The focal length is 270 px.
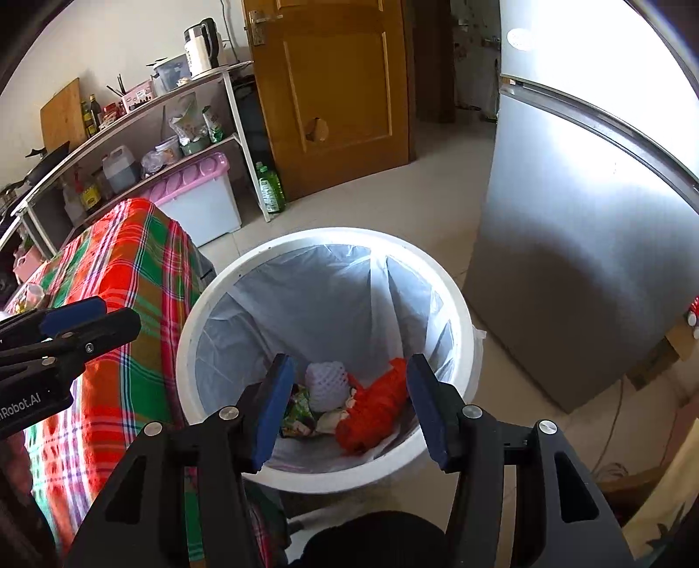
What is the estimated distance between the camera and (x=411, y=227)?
1035 millimetres

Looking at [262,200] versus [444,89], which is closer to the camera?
[262,200]

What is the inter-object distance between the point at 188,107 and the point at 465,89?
267.4 cm

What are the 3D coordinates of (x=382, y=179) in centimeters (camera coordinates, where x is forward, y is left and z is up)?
(131.7, -18.6, 60.3)

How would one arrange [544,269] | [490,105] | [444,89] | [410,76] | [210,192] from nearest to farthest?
1. [544,269]
2. [210,192]
3. [410,76]
4. [444,89]
5. [490,105]

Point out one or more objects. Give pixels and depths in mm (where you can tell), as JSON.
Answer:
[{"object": "green bottle", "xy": [271, 192], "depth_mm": 1091}, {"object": "crumpled red plastic bag", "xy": [377, 408], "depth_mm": 250}, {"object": "pink-lidded box", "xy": [196, 192], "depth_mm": 891}, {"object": "white foam net", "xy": [325, 386]}, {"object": "white trash bin", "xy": [327, 313], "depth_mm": 318}]

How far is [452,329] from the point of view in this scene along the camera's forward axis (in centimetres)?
19.1

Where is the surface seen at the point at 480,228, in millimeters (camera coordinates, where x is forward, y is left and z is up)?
(544, -301, 149)

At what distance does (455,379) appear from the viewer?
15.6cm

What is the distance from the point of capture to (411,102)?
1.158m

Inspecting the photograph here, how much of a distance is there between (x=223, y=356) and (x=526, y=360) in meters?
0.646

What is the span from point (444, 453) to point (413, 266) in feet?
0.629

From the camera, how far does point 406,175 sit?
1340 millimetres

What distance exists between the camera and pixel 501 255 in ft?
1.685

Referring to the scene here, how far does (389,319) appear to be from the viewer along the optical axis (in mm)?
298

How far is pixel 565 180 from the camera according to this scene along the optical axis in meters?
0.293

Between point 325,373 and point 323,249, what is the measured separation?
14.7 cm

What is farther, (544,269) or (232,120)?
(232,120)
